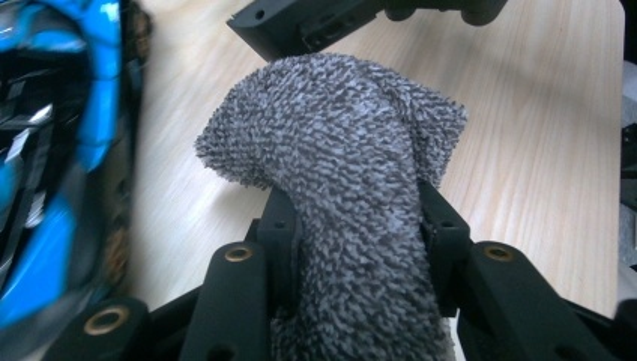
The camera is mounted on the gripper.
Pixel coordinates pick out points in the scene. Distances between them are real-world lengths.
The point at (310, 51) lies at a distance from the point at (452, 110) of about 51 millimeters.
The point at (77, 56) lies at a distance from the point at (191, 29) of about 59 millimeters.
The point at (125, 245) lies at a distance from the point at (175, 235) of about 17 millimeters.
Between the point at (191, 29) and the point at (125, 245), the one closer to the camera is the point at (125, 245).
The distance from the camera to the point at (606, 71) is 228 millimeters.
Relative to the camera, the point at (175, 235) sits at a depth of 123 millimeters.
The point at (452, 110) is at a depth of 85 millimeters.
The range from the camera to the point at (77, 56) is 113 millimeters.
